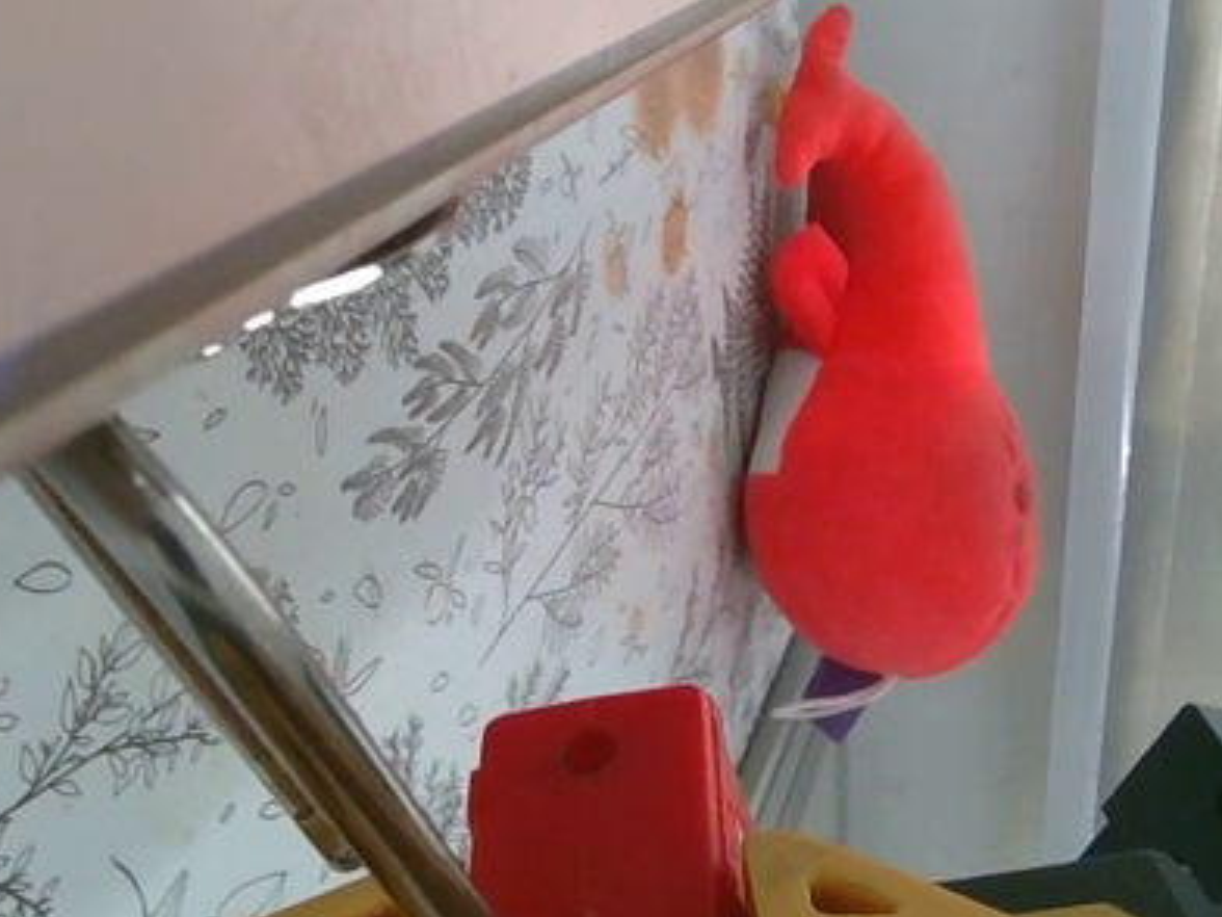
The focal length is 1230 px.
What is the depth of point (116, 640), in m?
0.152
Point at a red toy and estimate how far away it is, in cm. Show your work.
Location: (886, 435)
Edges: (891, 107), (891, 678)
Span in pixels = 678 - 107 = 571 px
Real span ≈ 19.4 cm
Depth = focal length × real span / span in pixels = 1230 × 19.4 / 571 = 41.8 cm
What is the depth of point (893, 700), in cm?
68.0
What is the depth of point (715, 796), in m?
0.090
